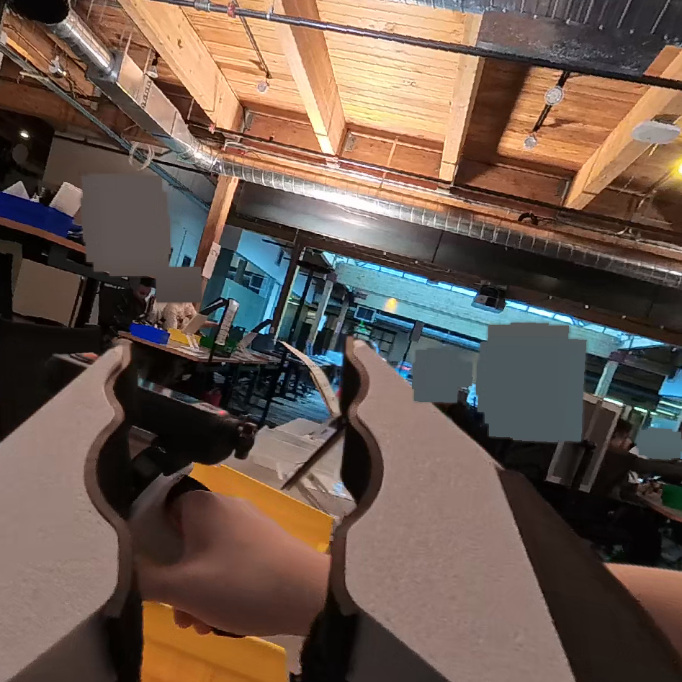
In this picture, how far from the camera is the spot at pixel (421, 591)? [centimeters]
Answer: It's roughly 7.3 cm from the lens.
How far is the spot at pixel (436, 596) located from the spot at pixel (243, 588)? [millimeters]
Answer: 241 mm
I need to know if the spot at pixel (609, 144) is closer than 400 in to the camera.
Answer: yes
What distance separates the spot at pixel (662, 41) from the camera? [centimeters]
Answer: Roughly 257.8 cm.
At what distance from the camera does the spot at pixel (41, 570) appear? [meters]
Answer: Around 0.067 m.
